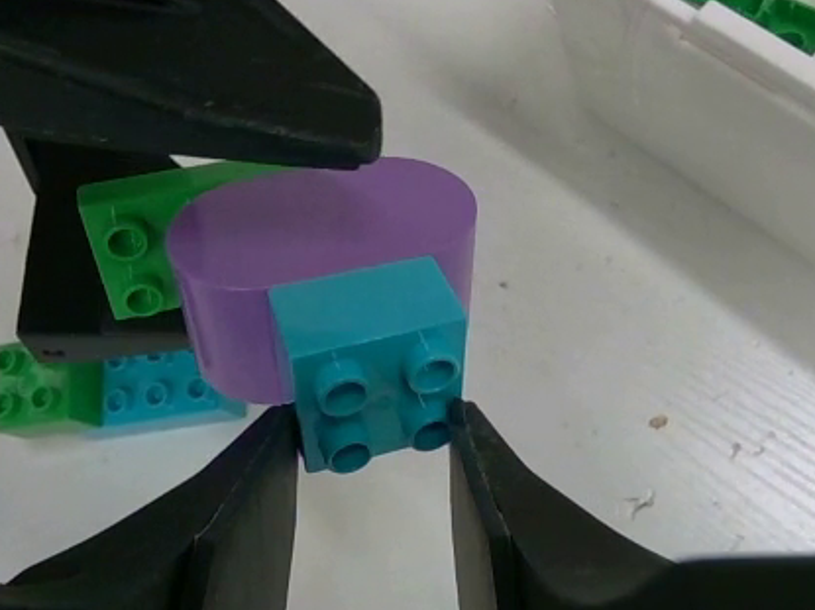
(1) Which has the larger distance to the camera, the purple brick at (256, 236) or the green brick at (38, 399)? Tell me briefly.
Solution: The green brick.
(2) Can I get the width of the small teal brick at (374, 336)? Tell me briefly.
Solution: Roughly 3.0 centimeters.
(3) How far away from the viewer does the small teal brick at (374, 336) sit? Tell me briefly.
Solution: It's roughly 12.9 centimeters from the lens.
